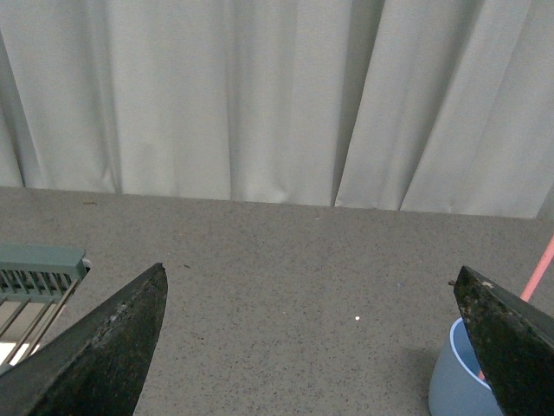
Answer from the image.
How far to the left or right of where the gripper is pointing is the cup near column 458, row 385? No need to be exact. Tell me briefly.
Measured left/right from the fingertips, the cup near column 458, row 385 sits 14 centimeters right.
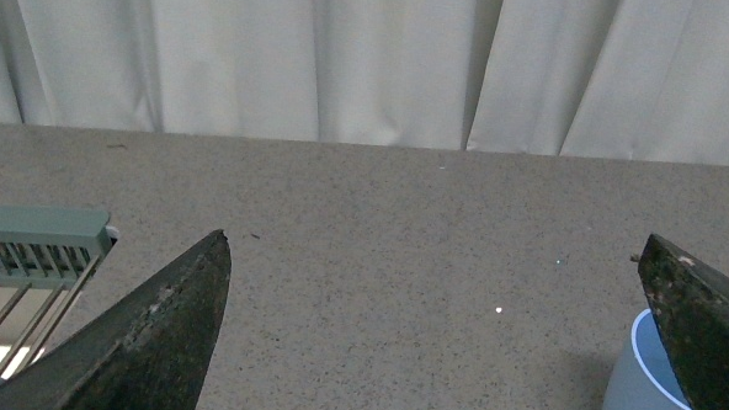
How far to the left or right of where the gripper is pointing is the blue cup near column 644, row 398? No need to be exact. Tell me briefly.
Measured left/right from the fingertips, the blue cup near column 644, row 398 sits 14 centimeters right.
